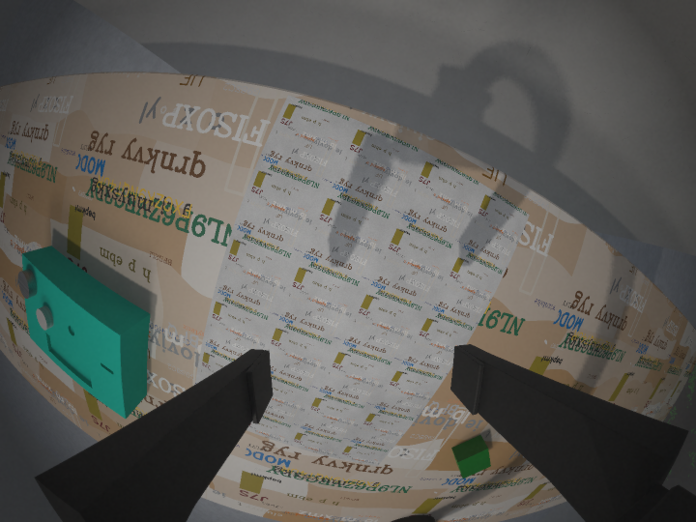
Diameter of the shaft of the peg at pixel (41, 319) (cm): 2.2
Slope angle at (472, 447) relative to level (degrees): 90
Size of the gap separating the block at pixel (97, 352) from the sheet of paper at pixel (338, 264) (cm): 5.7
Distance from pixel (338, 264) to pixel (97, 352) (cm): 23.0
